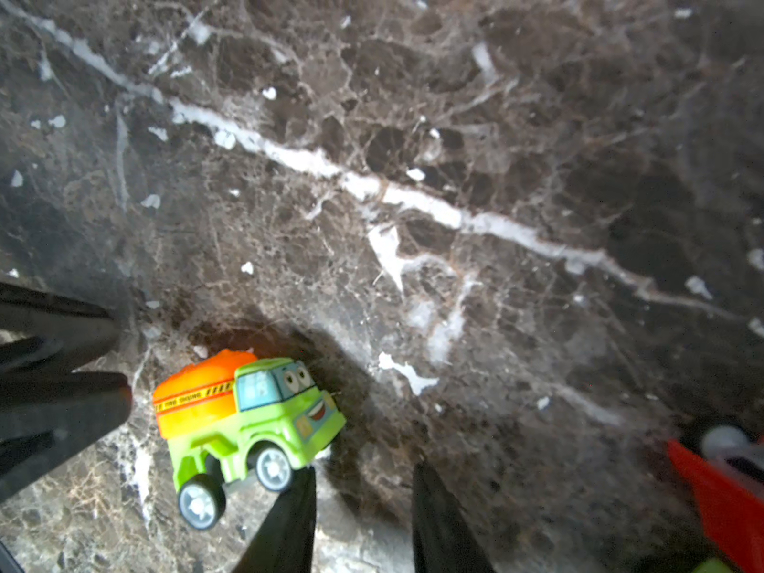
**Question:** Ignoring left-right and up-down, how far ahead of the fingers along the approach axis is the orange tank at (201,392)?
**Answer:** 6 millimetres

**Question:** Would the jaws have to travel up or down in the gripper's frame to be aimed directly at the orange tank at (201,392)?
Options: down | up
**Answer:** up

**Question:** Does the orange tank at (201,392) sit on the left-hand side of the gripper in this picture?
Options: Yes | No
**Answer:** Yes

